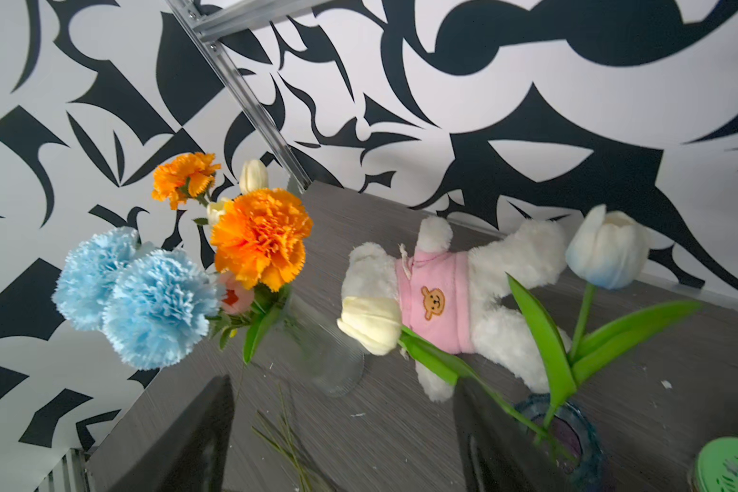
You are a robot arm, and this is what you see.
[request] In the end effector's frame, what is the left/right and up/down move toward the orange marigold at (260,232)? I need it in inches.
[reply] 2.8 in left, 1.2 in down.
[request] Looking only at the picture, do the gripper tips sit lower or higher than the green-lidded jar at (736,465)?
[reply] Higher.
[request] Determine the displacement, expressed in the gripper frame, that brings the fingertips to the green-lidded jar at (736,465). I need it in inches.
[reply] 11.9 in right, 7.8 in down, 3.3 in forward.
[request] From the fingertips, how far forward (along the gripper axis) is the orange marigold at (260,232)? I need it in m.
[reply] About 0.136 m.
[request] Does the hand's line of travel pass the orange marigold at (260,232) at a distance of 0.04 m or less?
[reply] No.
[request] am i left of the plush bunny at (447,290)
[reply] Yes.
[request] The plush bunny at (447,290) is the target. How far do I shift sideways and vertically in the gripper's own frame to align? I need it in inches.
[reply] 4.4 in right, 7.1 in down.
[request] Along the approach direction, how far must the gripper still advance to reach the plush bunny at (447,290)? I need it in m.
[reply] About 0.258 m.
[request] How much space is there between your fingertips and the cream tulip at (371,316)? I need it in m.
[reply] About 0.118 m.
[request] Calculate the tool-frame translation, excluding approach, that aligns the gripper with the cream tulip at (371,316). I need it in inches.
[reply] 0.3 in right, 2.6 in down.
